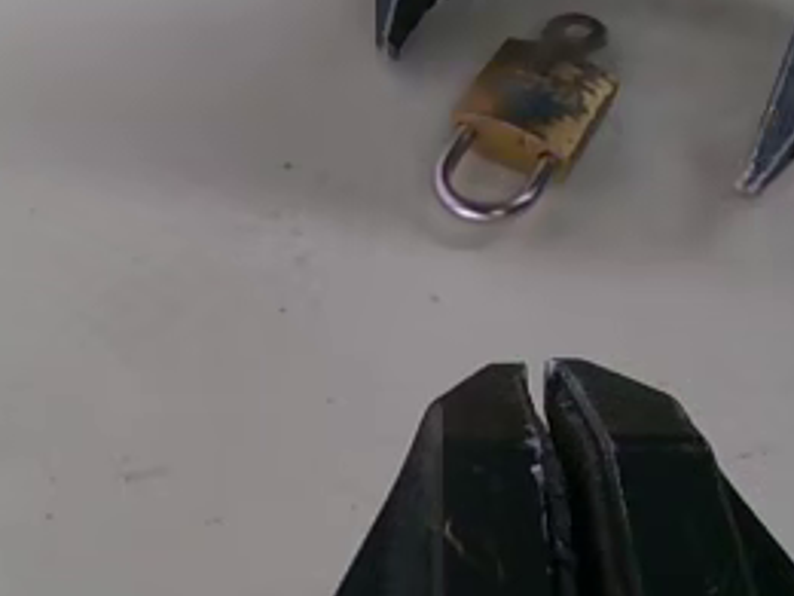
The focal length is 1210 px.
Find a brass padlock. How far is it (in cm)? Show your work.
Pixel: (535, 105)
Endpoints: (477, 81), (575, 154)
Size in the image = √((575 − 477)² + (154 − 81)²) = 122 px
Actual size ≈ 2.4 cm
Distance = focal length × actual size ÷ size in the image = 1210 × 2.4 ÷ 122 = 23.8 cm
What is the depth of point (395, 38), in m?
0.23
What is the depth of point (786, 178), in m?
0.22
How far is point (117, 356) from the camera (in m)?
0.19
